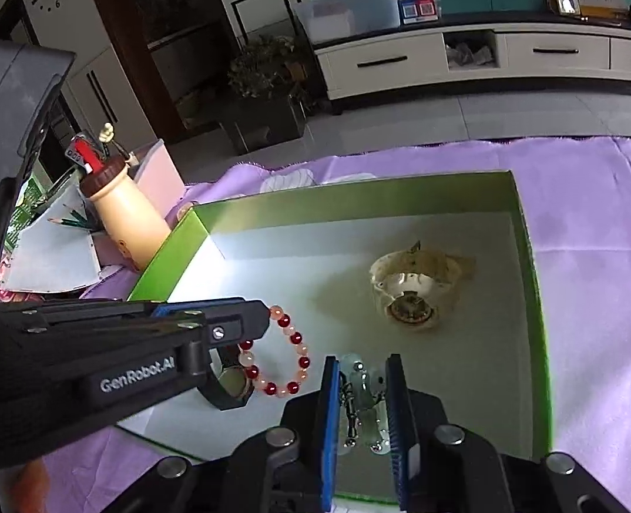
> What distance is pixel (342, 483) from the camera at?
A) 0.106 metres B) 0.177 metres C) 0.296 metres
B
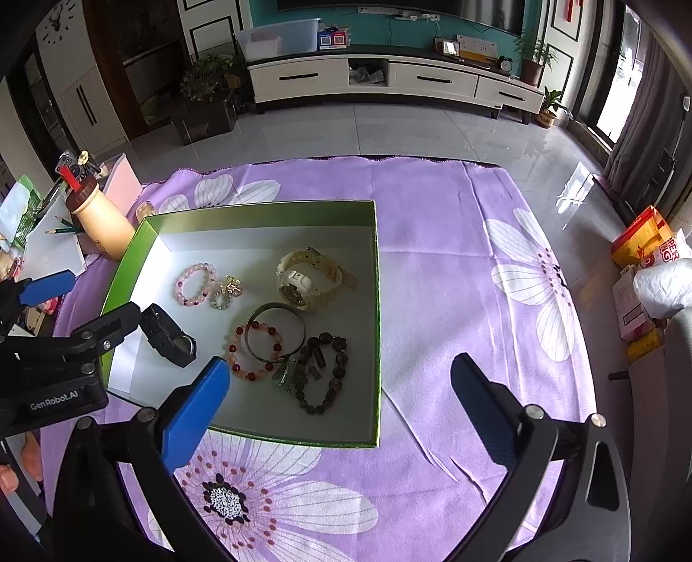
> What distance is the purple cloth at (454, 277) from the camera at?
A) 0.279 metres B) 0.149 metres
A
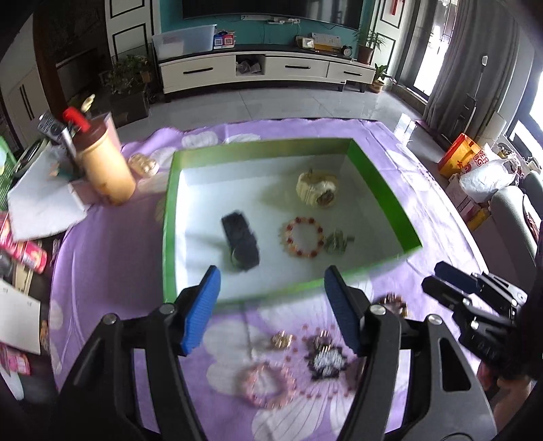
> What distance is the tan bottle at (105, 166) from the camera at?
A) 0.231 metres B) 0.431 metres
A
